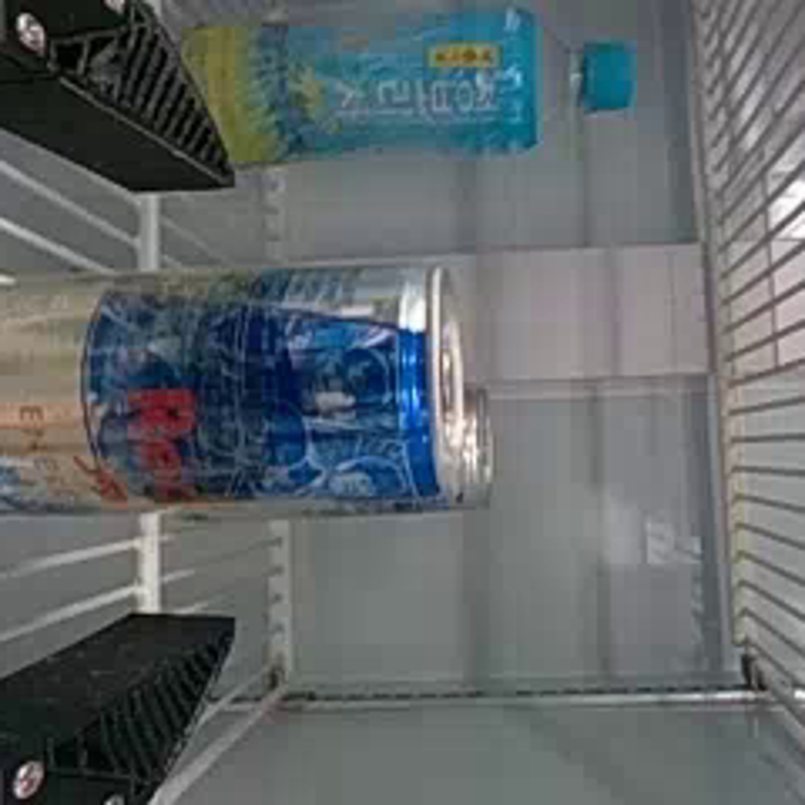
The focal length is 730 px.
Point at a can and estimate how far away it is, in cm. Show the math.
Pixel: (145, 394)
Edges: (172, 277), (181, 501)
Span in pixels = √((181 − 172)² + (501 − 277)²) = 224 px
Real span ≈ 4.6 cm
Depth = focal length × real span / span in pixels = 730 × 4.6 / 224 = 15.0 cm
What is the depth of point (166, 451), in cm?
14.1
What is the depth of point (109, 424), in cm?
13.9
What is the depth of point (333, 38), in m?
0.320
